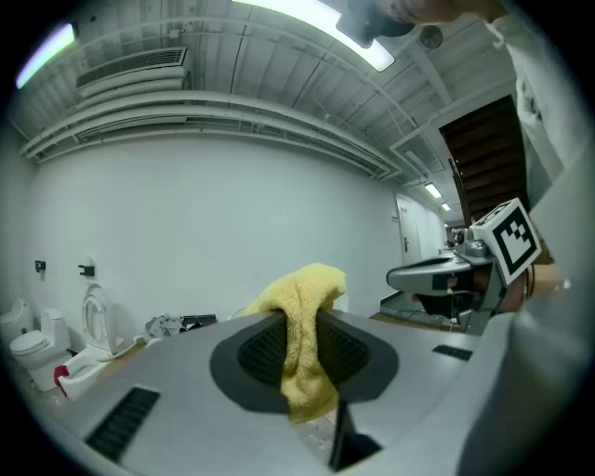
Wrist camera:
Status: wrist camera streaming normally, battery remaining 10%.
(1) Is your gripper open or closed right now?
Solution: Mostly closed, gripping something
(2) The point at (363, 162) — depth in centimeters? Roughly is fine.
Solution: 198 cm
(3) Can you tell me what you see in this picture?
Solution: I see my gripper holding a yellow cloth in a white-walled room with toilets on the left, pipes along the ceiling, and another gripper with a black-and-white marker cube on the right.
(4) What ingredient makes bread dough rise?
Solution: Yeast
(5) I'm checking: the cloth seen at (300, 325) further than 20 cm from the camera?
Solution: no
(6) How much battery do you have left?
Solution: I have 10% of my battery left.
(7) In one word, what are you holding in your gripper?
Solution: Cloth
